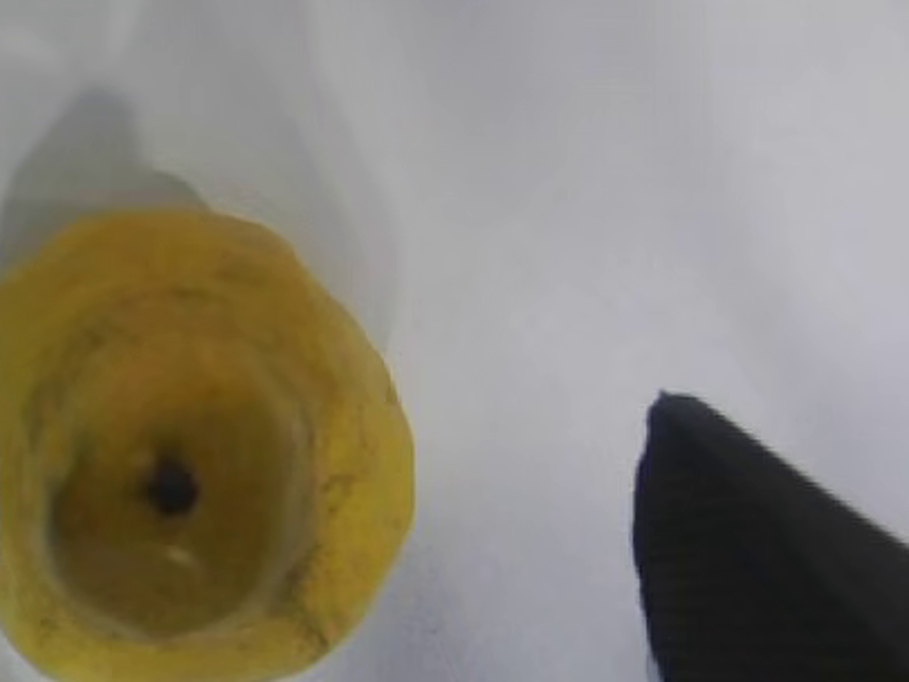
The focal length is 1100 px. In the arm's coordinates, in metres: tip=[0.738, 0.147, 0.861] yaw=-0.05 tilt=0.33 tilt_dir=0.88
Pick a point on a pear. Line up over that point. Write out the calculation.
Pear: pixel (185, 461)
Going straight down, the gripper lands at: (304, 460)
Error right in the image ≈ -0.014 m
Error up in the image ≈ 0.003 m
Image right, in the arm's axes = (cos(yaw), sin(yaw)) = (cos(-0.05), sin(-0.05)) = (0.999, -0.050)
Image up, in the arm's axes = (-sin(yaw), cos(yaw)) = (0.050, 0.999)
Move = error right · image right + error up · image up = -0.014 · (0.999, -0.050) + 0.003 · (0.050, 0.999) = (-0.014, 0.004) m
Goal = tip + move = (0.738, 0.147) + (-0.014, 0.004) = (0.724, 0.151) m
Length of the move = √((-0.014)² + 0.004²) = 0.015 m
Lined up to begin with (within 0.02 m)? 0.015 < 0.02, so yes
